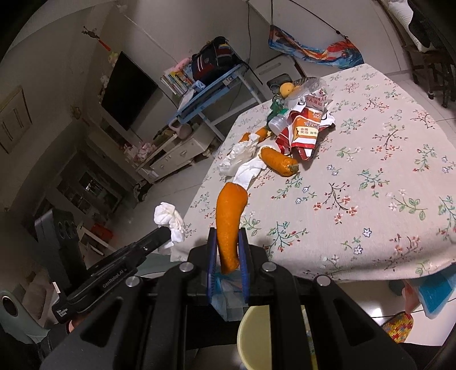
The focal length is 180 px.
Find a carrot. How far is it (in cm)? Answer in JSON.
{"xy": [285, 166], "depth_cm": 24.6}
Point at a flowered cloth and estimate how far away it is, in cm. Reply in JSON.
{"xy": [368, 210], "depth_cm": 13.2}
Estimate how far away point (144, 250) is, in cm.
16.3
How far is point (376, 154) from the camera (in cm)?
15.5
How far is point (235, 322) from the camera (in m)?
0.367
